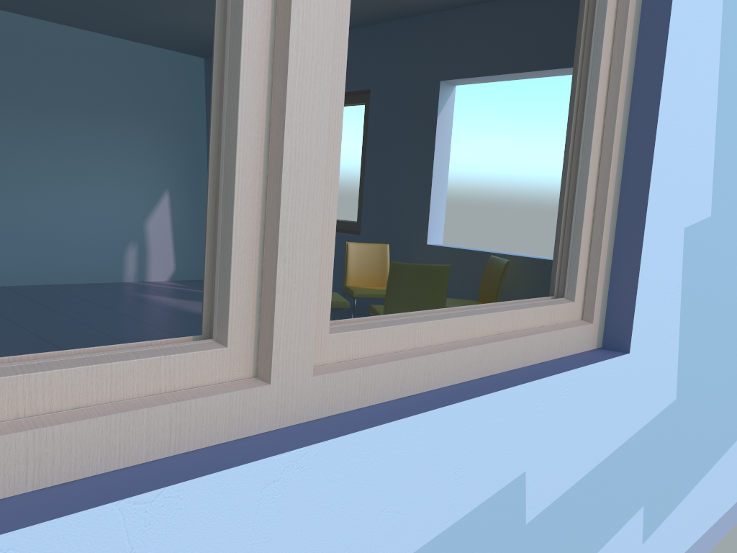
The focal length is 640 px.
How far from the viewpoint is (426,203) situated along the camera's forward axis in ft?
16.6

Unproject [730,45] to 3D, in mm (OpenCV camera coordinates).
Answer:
(949, -605, 1675)

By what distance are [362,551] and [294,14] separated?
28.0 inches

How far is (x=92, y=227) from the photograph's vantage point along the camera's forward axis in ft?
20.9

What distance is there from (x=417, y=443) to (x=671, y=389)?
106cm

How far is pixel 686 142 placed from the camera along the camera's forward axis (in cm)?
155

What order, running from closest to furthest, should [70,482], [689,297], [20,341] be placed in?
[70,482]
[689,297]
[20,341]

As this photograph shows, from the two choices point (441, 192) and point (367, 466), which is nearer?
point (367, 466)

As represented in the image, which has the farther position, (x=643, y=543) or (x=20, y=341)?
(x=20, y=341)

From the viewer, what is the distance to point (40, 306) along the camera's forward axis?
510 cm

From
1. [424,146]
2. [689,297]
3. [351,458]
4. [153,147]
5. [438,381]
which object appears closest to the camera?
[351,458]

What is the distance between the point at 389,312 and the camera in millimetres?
3595

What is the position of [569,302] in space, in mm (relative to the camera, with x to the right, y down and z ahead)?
(448, 59, 1423)

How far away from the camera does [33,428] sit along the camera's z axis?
24.3 inches

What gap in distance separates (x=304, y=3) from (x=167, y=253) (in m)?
6.53

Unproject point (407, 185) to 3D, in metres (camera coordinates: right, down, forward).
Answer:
(0.32, -0.74, 5.19)

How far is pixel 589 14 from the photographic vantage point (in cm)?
139

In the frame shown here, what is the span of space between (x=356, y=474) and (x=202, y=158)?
270 inches

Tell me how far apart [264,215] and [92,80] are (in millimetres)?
6447

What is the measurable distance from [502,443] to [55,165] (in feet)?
20.1

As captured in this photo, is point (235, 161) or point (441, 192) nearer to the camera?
point (235, 161)

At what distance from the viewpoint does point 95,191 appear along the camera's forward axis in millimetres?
6398

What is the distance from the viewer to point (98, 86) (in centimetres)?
642
